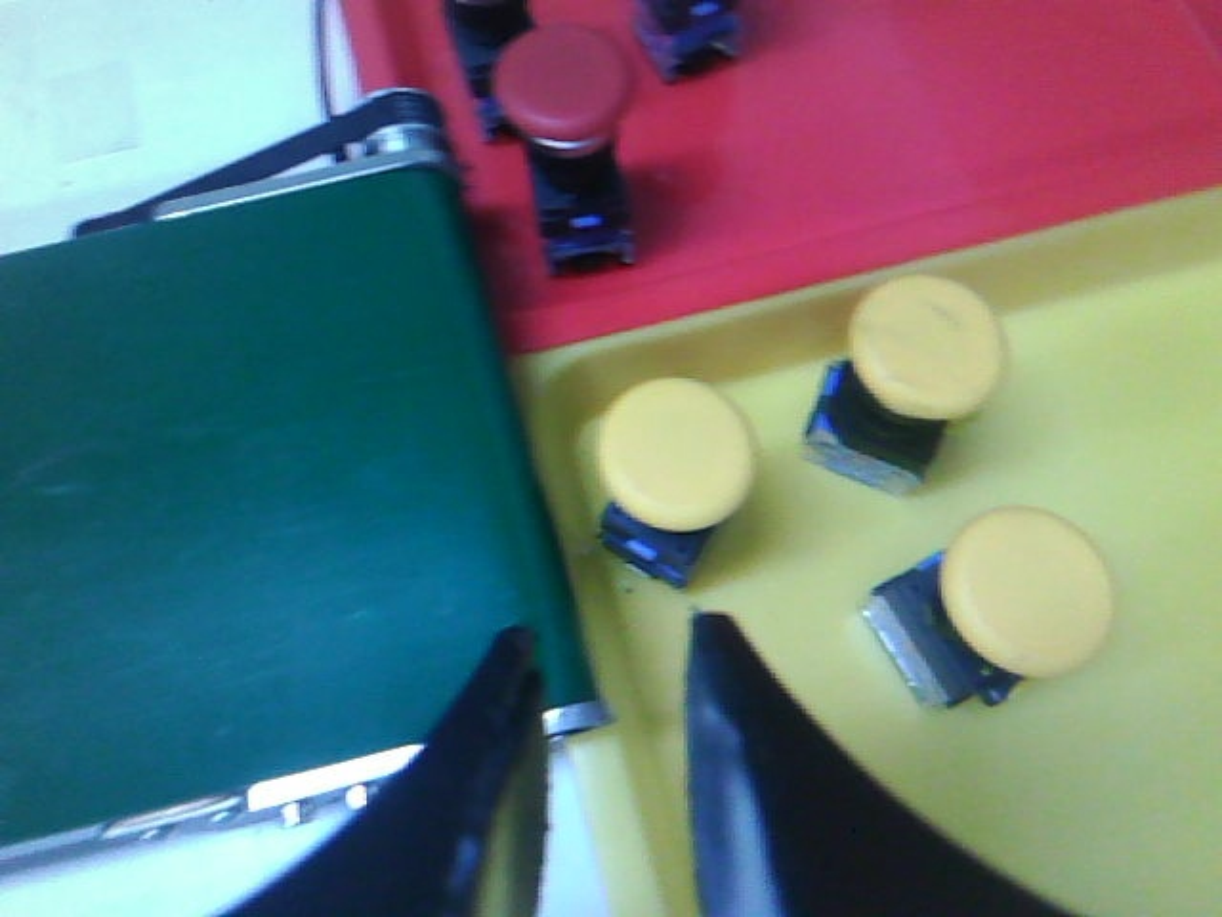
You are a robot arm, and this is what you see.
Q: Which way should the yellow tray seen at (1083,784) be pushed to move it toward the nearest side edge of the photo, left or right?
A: Right
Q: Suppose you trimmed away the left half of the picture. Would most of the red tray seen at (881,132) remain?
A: Yes
